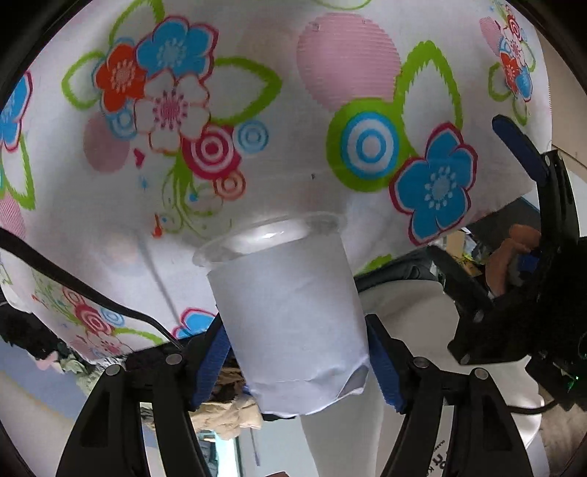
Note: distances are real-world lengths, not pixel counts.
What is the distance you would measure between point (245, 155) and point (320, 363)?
10.1 cm

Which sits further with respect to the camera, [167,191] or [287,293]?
[167,191]

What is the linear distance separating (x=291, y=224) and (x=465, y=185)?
5.51 inches

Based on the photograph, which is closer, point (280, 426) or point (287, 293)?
point (287, 293)

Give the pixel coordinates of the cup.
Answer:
(290, 323)

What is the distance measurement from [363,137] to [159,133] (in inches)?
4.16

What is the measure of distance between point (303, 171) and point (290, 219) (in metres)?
0.03

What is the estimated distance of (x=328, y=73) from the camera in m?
0.08

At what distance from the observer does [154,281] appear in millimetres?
141

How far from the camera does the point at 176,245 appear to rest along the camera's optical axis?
12.7 cm

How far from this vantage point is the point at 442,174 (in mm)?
125

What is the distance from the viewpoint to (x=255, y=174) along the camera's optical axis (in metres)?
0.11

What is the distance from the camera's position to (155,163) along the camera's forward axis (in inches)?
3.69

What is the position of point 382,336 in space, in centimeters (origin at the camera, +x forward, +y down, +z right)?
(8.8, 3.5, 3.8)

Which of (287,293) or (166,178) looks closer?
(287,293)

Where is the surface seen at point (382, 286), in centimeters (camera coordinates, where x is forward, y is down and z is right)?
(37.3, 5.3, 15.2)

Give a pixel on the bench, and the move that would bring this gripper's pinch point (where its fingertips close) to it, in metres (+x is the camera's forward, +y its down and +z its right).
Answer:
(257, 191), offset (-0.014, -0.069, -0.020)

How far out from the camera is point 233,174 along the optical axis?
0.353 ft

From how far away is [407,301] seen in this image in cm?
31.8
